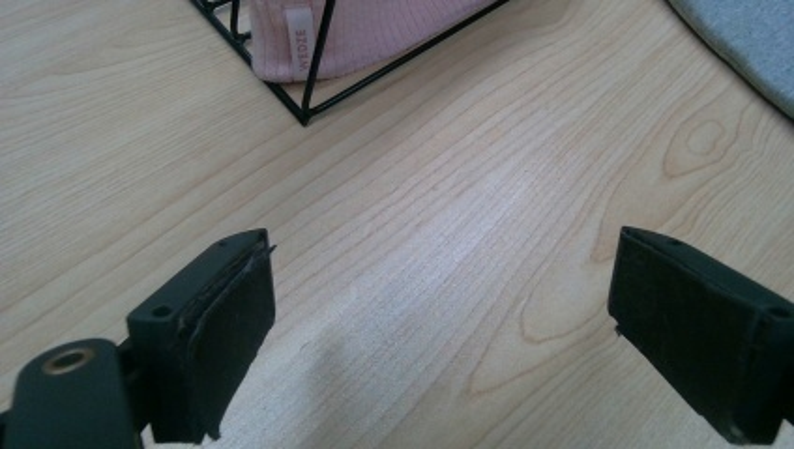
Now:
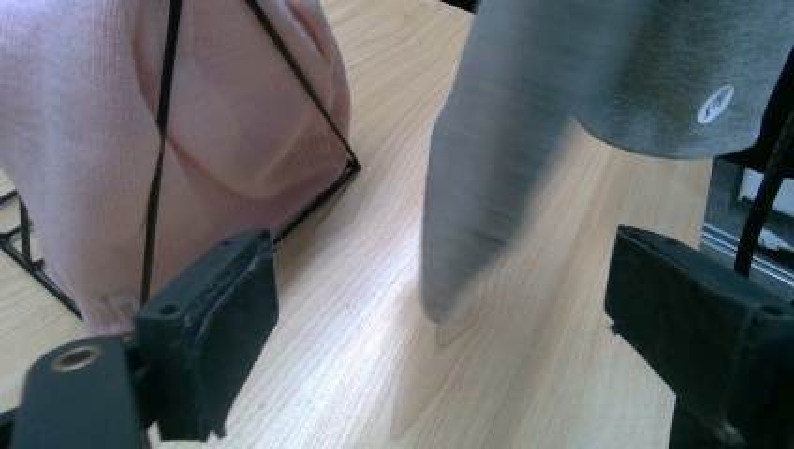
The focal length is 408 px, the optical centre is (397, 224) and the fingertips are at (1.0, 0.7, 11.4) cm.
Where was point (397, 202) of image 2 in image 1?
[620, 7]
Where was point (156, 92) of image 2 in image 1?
out of view
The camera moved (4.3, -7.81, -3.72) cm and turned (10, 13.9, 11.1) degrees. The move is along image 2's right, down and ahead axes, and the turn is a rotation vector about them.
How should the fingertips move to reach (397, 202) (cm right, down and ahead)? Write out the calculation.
Same point in image 1: (620, 7)
Lens distortion: small
With the camera's turn undone = (620, 7) rotated by (-10, -13.9, -11.1) degrees = (462, 81)
Disparity in y = 81 − 202 = -121 px
Pixels from centre = 81 − 224 = -143 px
Depth = (focal length × move down − pixels from centre × move ahead) ÷ disparity = (408 × (-7.81) − (-143) × (-3.72)) ÷ (-121) = (-3186.48 − 531.96) ÷ (-121) = -3718.44 ÷ (-121) = 30.7 cm
Right of the camera = (x − centre x) × depth ÷ focal length = (397 − 397) × 30.7 ÷ 408 = 0.0 cm
Down from the camera = (y − centre y) × depth ÷ focal length = (202 − 224) × 30.7 ÷ 408 = -1.7 cm
Offset = (right, down, depth) − fingertips = (0.0, -1.7, 30.7) − (1.0, 0.7, 11.4) = (-1.0, -2.4, 19.3) cm
Would the fingertips close on that exact spot? no
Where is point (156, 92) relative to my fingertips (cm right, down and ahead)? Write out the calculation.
Same point in image 1: out of view, so can't triangulate
Depth ≈ 13.9 cm
Right of the camera = (x − centre x) × depth ÷ focal length = (156 − 397) × 13.9 ÷ 408 = -8.2 cm
Down from the camera = (y − centre y) × depth ÷ focal length = (92 − 224) × 13.9 ÷ 408 = -4.5 cm
Offset = (right, down, depth) − fingertips = (-8.2, -4.5, 13.9) − (1.0, 0.7, 11.4) = (-9.2, -5.2, 2.5) cm
Would the fingertips close on that exact spot? no
